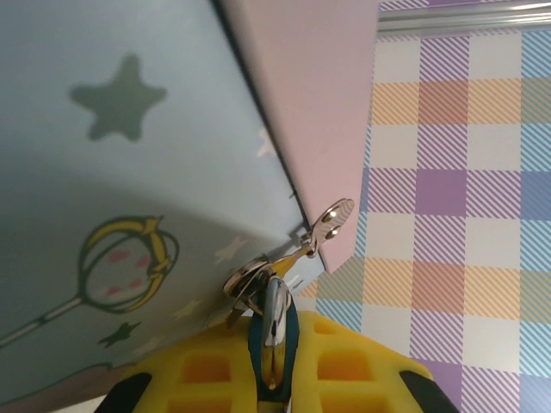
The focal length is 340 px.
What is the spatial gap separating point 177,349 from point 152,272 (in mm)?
22

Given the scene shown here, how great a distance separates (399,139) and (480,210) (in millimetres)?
197

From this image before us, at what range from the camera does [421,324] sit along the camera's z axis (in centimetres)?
61.3

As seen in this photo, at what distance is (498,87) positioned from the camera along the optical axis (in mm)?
628

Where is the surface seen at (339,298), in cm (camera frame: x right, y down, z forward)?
(13.3, 17.6, 65.1)

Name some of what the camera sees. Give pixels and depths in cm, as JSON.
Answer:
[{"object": "padlock", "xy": [292, 329], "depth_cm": 7.4}]

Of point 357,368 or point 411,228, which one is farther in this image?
point 411,228

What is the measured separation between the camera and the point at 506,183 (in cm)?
60.6

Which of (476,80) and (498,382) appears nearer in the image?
(498,382)

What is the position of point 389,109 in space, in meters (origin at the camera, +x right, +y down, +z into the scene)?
(0.237, -0.196, 0.672)

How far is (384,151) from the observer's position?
66.5 centimetres

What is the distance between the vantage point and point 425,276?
62.1 cm

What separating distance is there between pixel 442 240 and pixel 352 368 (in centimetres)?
62.8

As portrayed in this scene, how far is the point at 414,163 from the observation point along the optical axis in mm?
649

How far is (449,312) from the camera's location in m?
0.60

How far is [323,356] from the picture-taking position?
0.229 ft

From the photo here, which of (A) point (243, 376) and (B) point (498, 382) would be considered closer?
(A) point (243, 376)

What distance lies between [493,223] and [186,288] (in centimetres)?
67.8
